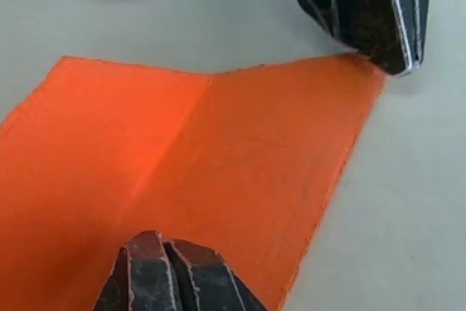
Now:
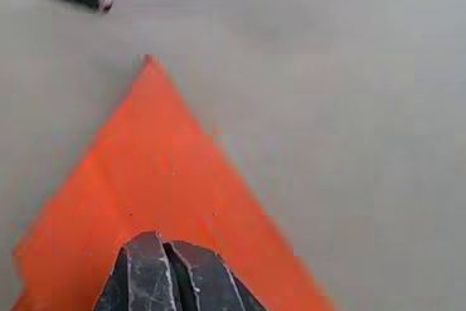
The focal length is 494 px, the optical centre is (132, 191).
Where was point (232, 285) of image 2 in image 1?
on the gripper
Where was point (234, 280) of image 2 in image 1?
on the gripper
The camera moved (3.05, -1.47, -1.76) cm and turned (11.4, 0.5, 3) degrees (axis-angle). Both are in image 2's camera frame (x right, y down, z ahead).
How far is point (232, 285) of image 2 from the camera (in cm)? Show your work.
In image 1: it moves with the camera, so can't triangulate
Depth ≈ 7.3 cm
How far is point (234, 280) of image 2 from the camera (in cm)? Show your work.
In image 1: it moves with the camera, so can't triangulate
Depth ≈ 7.5 cm
